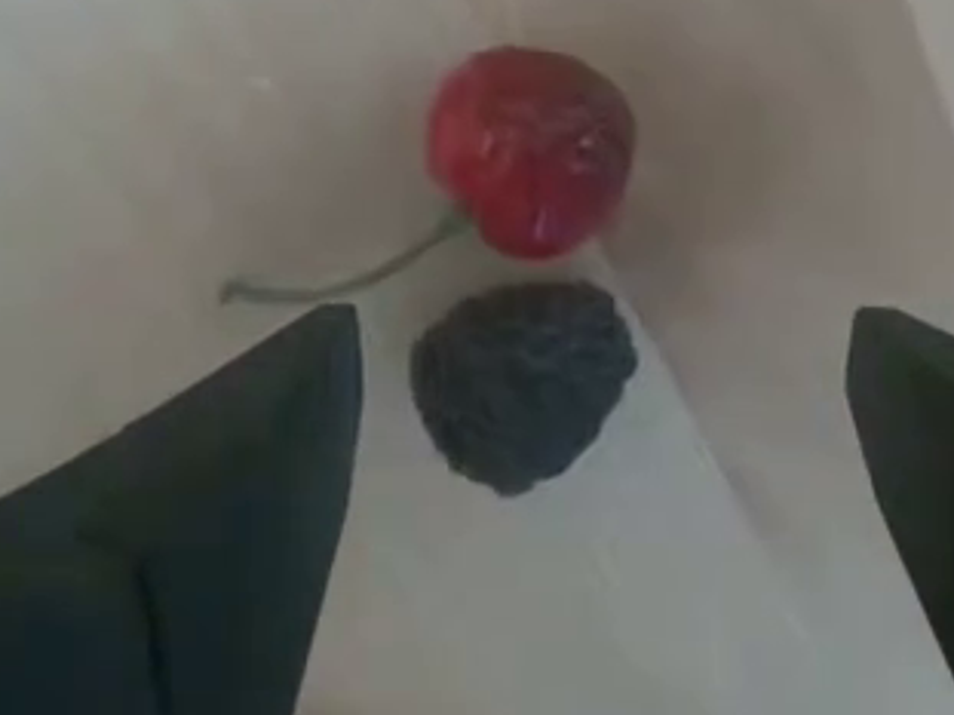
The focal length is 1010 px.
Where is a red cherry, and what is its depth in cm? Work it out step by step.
Pixel: (532, 130)
Edge pixels: (467, 60), (604, 229)
Span in the image = √((604 − 467)² + (229 − 60)²) = 218 px
Actual span ≈ 2.4 cm
Depth = focal length × actual span ÷ span in the image = 1010 × 2.4 ÷ 218 = 11.1 cm
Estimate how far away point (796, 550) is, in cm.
14.5
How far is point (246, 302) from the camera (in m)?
0.124
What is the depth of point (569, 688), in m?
0.145
